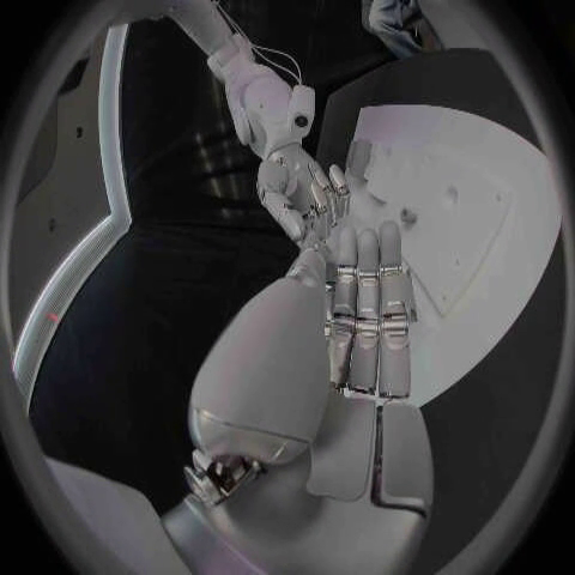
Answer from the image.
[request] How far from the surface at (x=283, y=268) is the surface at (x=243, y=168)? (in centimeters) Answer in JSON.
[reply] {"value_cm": 79}
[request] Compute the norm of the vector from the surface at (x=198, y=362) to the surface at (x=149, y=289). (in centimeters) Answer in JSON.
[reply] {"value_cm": 65}
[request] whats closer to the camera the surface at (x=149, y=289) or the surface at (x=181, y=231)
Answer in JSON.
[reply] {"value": "surface at (x=149, y=289)"}
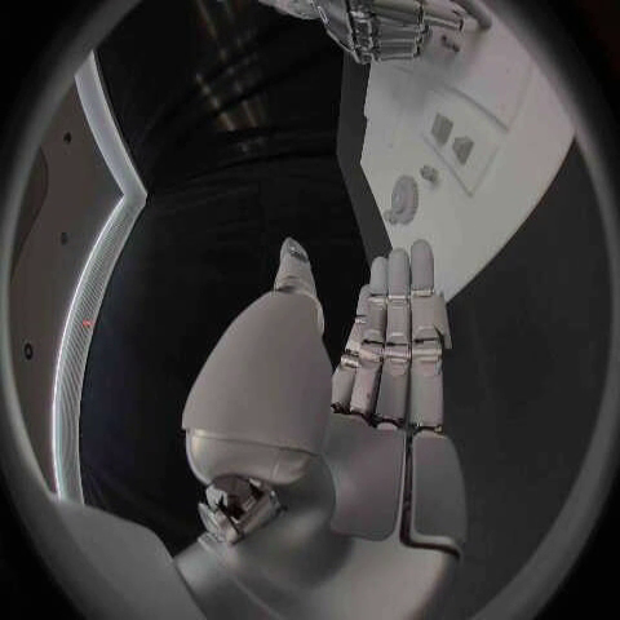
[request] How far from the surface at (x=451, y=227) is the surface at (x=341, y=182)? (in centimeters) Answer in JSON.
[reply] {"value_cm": 118}
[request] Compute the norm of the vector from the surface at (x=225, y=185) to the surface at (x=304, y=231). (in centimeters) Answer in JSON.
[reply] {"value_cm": 81}
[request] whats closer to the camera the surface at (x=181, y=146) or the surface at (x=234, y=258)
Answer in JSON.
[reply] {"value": "surface at (x=234, y=258)"}
